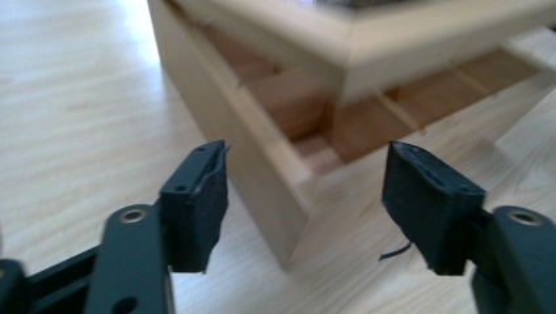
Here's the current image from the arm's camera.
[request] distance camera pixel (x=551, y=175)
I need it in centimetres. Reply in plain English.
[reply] The distance from the camera to pixel (x=551, y=175) is 24 cm.
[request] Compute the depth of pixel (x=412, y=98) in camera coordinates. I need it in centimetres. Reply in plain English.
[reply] Along the camera's viewing axis, pixel (x=412, y=98) is 24 cm out.
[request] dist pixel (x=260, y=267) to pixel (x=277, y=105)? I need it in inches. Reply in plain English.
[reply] Pixel (x=260, y=267) and pixel (x=277, y=105) sit about 4 in from each other.
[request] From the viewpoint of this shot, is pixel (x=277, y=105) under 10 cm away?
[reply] no
